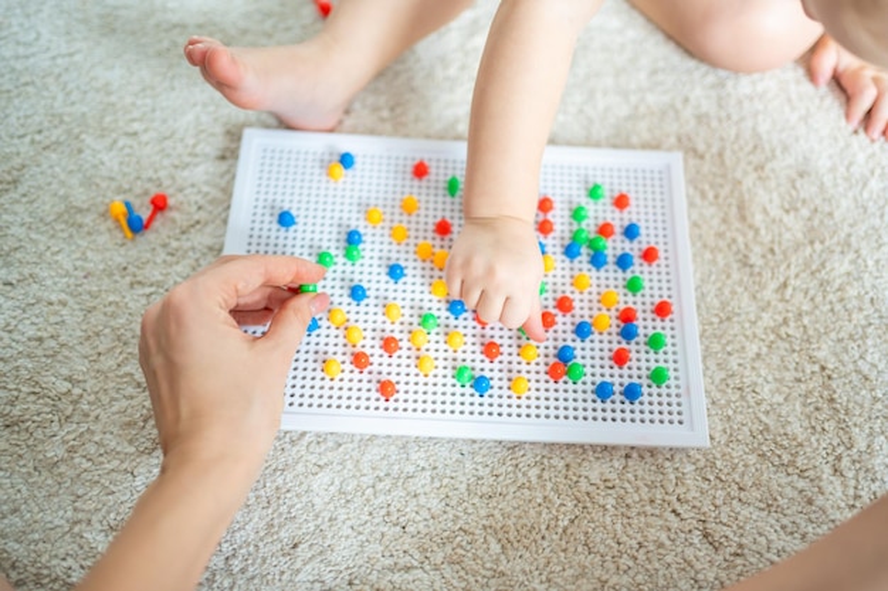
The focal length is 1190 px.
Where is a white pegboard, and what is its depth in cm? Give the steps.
Pixel: (441, 393)
Edges: (229, 223), (697, 355)
Apparent size = √((697 - 229)² + (355 - 223)²) = 486 px
Physical size ≈ 28.5 cm
Depth = focal length × physical size / apparent size = 1190 × 28.5 / 486 = 69.8 cm
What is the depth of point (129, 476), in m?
0.65
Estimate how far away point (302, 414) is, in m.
0.66
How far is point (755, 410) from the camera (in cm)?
67.8
